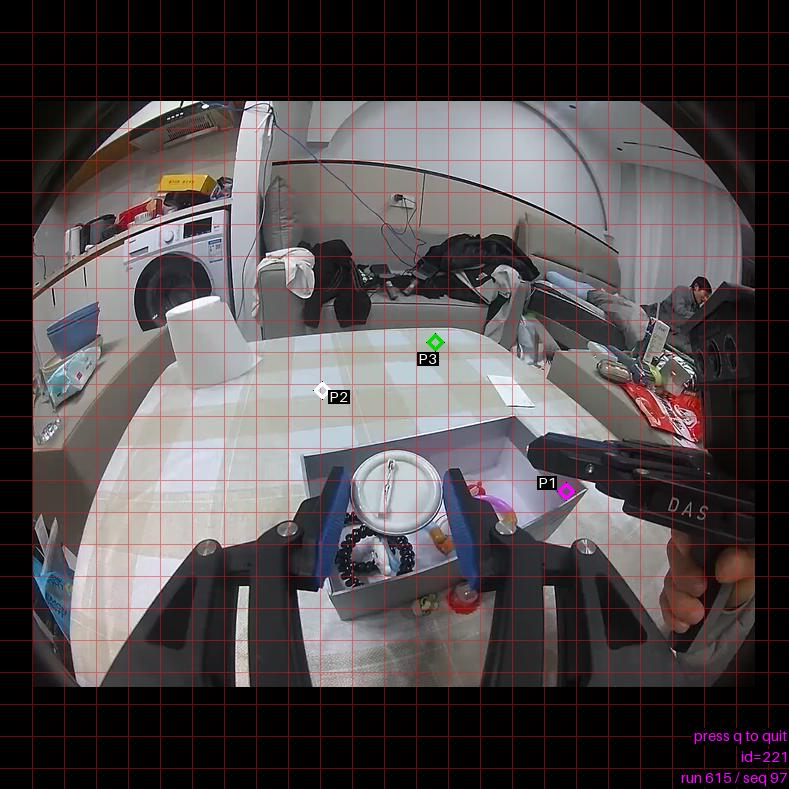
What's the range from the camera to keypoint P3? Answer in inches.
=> In camera coordinates, keypoint P3 has a depth of 21.0 inches.
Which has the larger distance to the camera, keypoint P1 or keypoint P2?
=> Measured from the camera, the farther of keypoint P1 and keypoint P2 is keypoint P2.
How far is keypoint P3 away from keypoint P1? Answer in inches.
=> Measured in 3D, the distance from keypoint P3 to keypoint P1 is 16.1 inches.
